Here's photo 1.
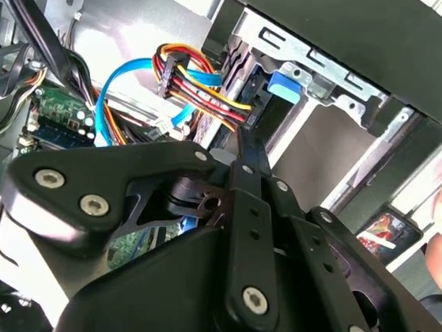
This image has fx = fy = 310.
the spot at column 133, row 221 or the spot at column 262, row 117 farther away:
the spot at column 262, row 117
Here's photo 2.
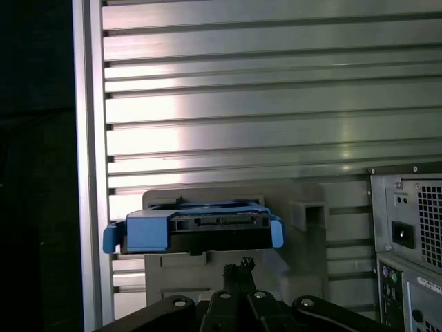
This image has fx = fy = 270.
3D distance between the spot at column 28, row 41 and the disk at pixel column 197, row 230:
141.4 cm
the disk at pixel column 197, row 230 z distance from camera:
17.9 cm
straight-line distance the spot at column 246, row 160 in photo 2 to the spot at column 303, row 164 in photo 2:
7.0 cm
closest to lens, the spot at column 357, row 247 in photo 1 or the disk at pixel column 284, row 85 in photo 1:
the spot at column 357, row 247 in photo 1
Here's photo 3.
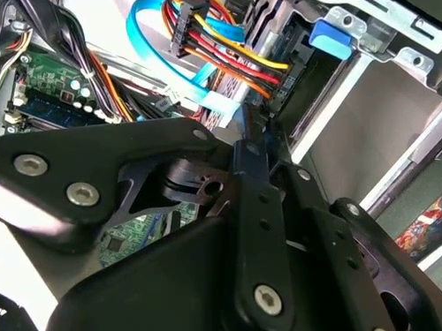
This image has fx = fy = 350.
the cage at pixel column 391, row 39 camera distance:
14.0 cm
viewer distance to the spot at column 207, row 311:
6.7 cm
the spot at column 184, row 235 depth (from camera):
8.1 cm
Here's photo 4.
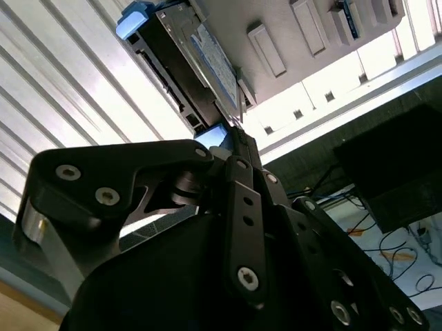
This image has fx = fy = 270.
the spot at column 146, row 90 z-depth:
31.3 cm
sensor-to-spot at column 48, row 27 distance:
27.8 cm
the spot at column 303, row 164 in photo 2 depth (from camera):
33.6 cm
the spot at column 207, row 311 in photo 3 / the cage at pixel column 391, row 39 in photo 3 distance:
13.0 cm
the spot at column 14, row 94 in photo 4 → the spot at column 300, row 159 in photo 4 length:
116.3 cm
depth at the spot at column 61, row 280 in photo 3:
6.6 cm
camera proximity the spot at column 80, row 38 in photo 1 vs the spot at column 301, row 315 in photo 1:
the spot at column 301, row 315 in photo 1
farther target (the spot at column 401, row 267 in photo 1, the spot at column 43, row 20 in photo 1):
the spot at column 401, row 267 in photo 1
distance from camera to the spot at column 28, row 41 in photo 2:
117.0 cm
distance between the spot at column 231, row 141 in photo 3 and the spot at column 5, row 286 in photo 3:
7.8 cm
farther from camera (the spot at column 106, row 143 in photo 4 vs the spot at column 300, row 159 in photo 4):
the spot at column 300, row 159 in photo 4
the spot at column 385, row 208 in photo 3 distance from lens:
16.7 cm
